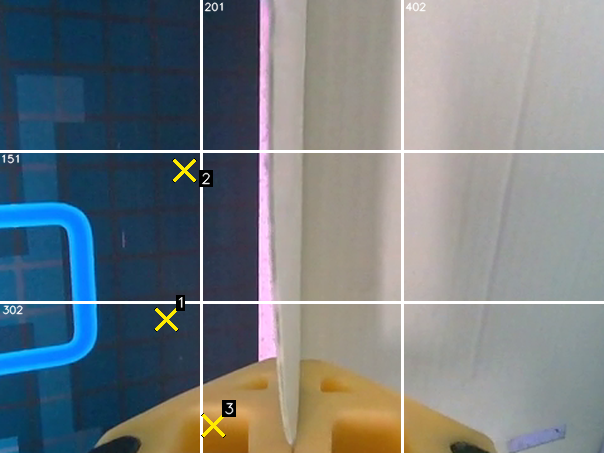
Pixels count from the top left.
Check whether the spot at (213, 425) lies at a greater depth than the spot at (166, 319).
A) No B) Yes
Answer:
A) No
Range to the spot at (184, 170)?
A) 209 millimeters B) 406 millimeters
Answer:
B) 406 millimeters
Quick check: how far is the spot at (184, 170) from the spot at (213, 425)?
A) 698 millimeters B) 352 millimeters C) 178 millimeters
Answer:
B) 352 millimeters
